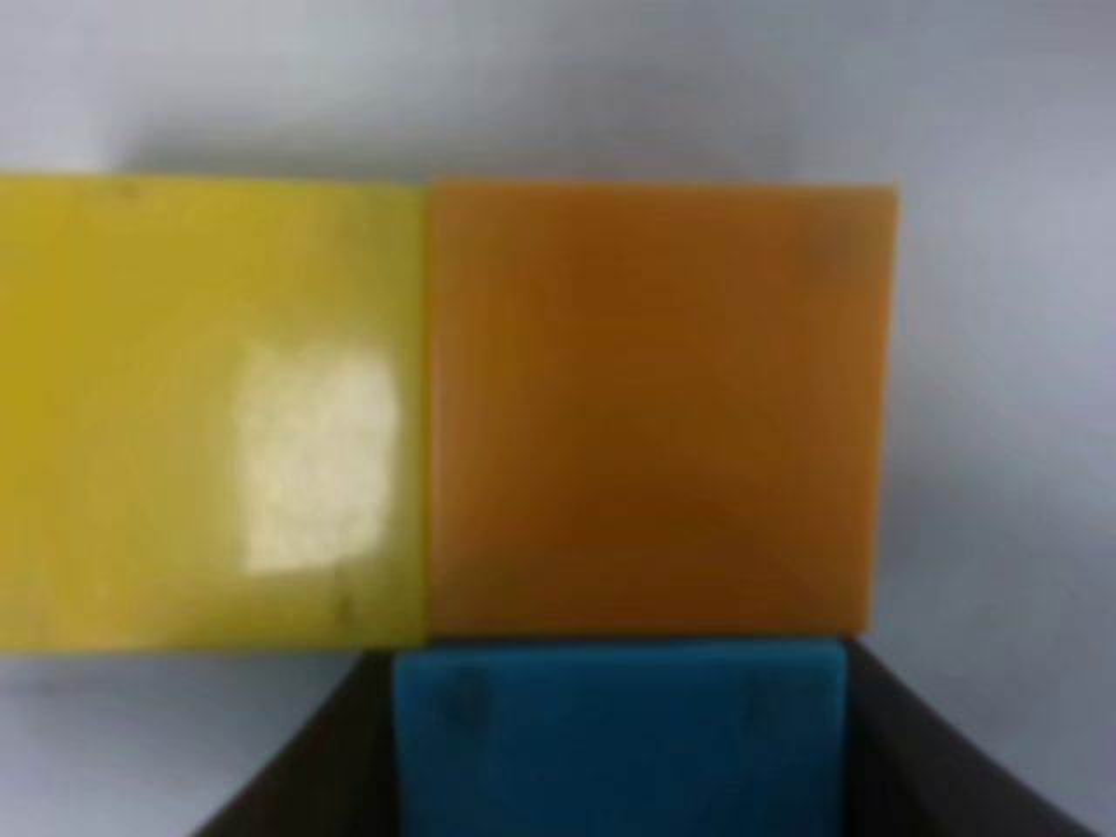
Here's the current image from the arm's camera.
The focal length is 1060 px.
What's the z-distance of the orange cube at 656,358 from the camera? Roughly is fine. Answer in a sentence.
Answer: From where the picture was taken, the orange cube at 656,358 is about 9 cm away.
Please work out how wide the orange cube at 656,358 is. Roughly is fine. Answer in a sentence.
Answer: The width of the orange cube at 656,358 is 4 cm.
